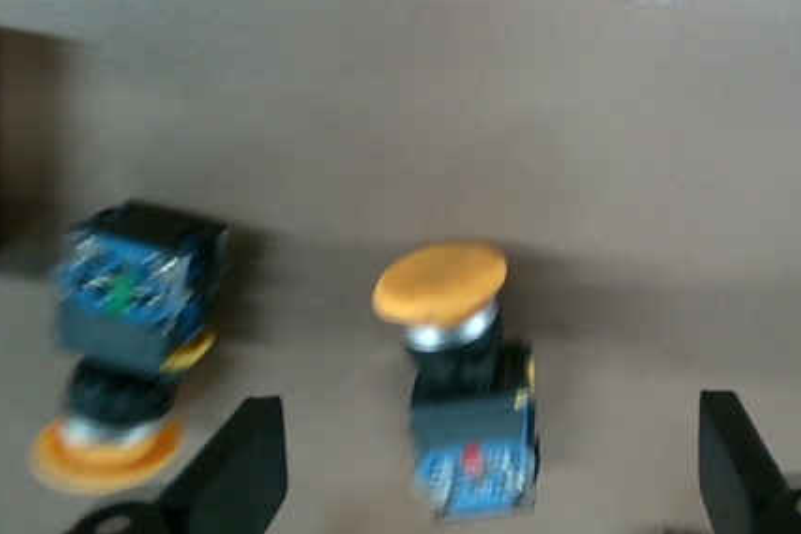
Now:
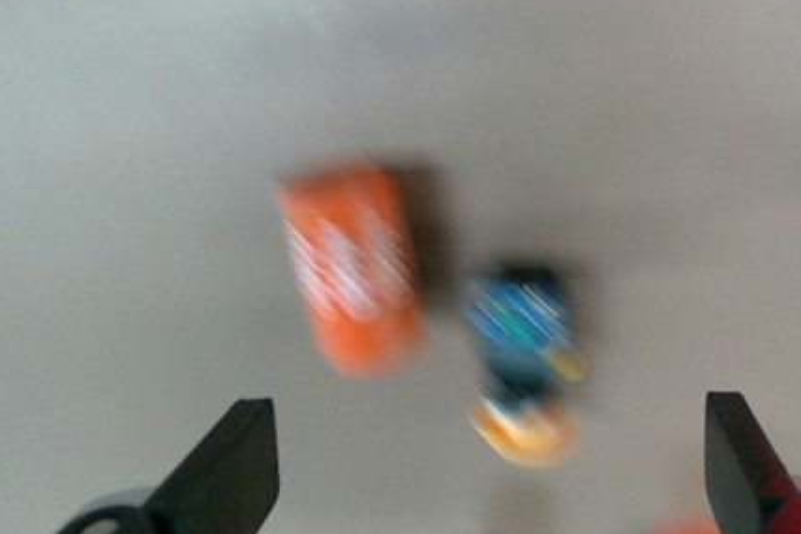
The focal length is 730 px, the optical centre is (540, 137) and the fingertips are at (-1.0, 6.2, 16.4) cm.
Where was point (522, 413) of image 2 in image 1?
[99, 411]
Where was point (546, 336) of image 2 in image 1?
[158, 299]
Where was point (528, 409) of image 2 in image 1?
[111, 408]
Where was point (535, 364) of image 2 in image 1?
[134, 342]
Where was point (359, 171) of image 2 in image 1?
out of view
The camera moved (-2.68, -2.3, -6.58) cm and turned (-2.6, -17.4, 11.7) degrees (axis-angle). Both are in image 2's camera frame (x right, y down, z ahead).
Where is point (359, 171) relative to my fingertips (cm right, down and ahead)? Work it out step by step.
In image 1: out of view, so can't triangulate
Depth ≈ 31.5 cm
Right of the camera = (x - centre x) × depth / focal length = (359 - 540) × 31.5 / 730 = -7.8 cm
Down from the camera = (y - centre y) × depth / focal length = (171 - 137) × 31.5 / 730 = 1.5 cm
Offset = (right, down, depth) - fingertips = (-7.8, 1.5, 31.5) - (-1.0, 6.2, 16.4) = (-6.8, -4.7, 15.1) cm
Is that point where the fingertips would close? no
